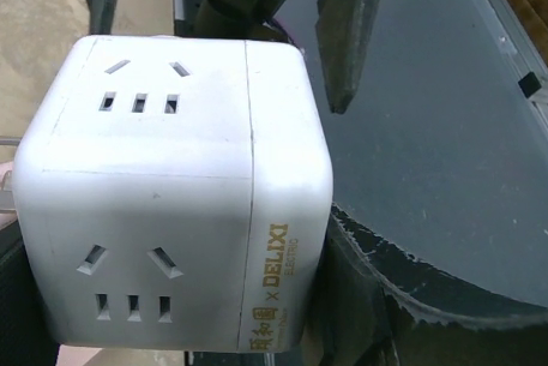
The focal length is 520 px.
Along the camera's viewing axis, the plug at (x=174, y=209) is 0.091m out.
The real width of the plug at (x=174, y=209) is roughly 0.057m.
